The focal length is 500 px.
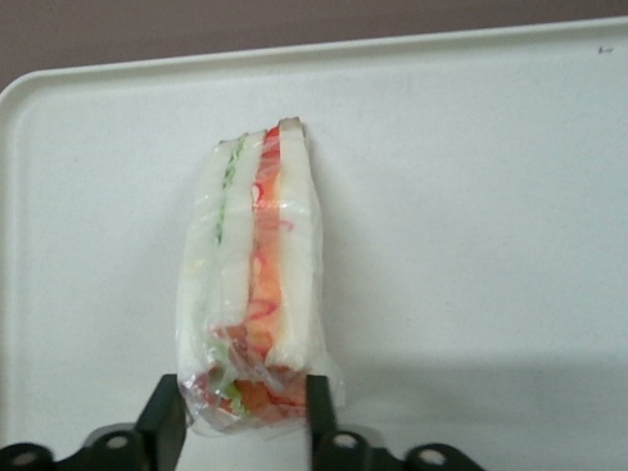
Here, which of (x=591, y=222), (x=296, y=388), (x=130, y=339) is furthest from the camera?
(x=130, y=339)

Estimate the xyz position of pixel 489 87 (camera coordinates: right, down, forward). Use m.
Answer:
(0.086, -0.072, 0.250)

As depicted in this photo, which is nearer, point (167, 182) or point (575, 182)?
point (575, 182)

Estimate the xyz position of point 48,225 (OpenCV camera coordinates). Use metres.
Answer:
(-0.151, -0.006, 0.273)

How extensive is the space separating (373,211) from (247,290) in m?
0.10

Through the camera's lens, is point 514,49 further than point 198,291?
Yes

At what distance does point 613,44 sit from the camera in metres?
0.24

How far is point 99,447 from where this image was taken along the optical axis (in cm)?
11.1

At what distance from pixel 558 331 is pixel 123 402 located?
0.22 metres

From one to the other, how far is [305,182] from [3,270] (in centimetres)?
18.9

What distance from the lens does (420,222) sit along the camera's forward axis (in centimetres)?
24.9

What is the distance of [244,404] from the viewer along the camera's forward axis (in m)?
0.17

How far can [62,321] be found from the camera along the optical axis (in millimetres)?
268

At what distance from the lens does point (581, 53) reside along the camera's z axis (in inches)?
9.68

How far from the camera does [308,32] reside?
0.27 metres

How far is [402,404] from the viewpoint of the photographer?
243 millimetres

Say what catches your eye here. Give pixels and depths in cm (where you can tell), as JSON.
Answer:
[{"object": "clear-wrapped sandwich", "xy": [254, 259]}, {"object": "cream tray", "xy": [486, 182], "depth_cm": 24.6}]
